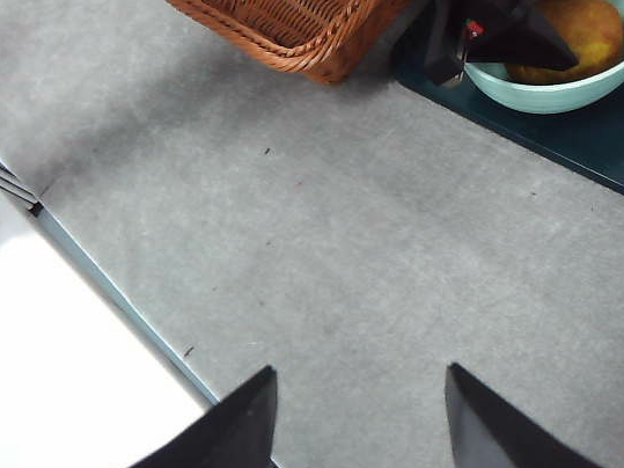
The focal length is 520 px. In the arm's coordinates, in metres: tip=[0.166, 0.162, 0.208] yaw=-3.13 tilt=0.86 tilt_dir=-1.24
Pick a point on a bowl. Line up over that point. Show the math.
Bowl: pixel (566, 97)
Where the gripper would land: (475, 450)
Gap right in the picture ≈ 0.072 m
Gap up in the picture ≈ 0.179 m
Picture right, in the arm's axes = (cos(yaw), sin(yaw)) = (cos(-3.13), sin(-3.13)) = (-1.000, -0.012)
Picture up, in the arm's axes = (-sin(yaw), cos(yaw)) = (0.012, -1.000)
Move = gap right × picture right + gap up × picture up = 0.072 × (-1.000, -0.012) + 0.179 × (0.012, -1.000) = (-0.070, -0.180) m
Target = tip + move = (0.166, 0.162) + (-0.070, -0.180) = (0.096, -0.018) m
Length of the move = √((-0.070)² + (-0.180)²) = 0.193 m
Already lined up (within 0.02 m)? 0.193 ≥ 0.02, so no
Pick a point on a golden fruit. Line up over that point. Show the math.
Golden fruit: pixel (581, 34)
Where the gripper would land: (475, 450)
Gap right in the picture ≈ 0.086 m
Gap up in the picture ≈ 0.216 m
Picture right, in the arm's axes = (cos(yaw), sin(yaw)) = (cos(-3.13), sin(-3.13)) = (-1.000, -0.012)
Picture up, in the arm's axes = (-sin(yaw), cos(yaw)) = (0.012, -1.000)
Move = gap right × picture right + gap up × picture up = 0.086 × (-1.000, -0.012) + 0.216 × (0.012, -1.000) = (-0.083, -0.217) m
Target = tip + move = (0.166, 0.162) + (-0.083, -0.217) = (0.083, -0.055) m
Length of the move = √((-0.083)² + (-0.217)²) = 0.232 m
Already lined up (within 0.02 m)? 0.232 ≥ 0.02, so no
